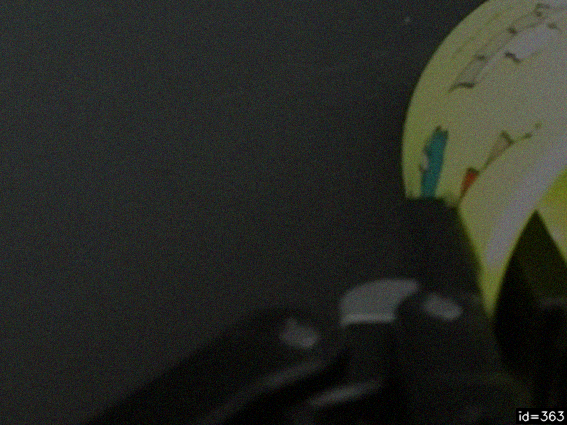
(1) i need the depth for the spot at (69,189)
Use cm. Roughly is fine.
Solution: 29 cm
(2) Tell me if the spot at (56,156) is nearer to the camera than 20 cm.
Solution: no
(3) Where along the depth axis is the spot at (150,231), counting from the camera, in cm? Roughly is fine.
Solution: 29 cm
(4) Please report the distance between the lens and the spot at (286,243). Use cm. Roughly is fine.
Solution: 30 cm
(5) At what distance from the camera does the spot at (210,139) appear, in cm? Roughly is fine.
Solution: 28 cm
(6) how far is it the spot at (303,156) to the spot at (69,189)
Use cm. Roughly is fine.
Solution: 7 cm
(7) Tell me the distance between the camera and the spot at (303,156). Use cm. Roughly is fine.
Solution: 29 cm
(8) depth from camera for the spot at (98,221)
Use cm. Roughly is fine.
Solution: 29 cm
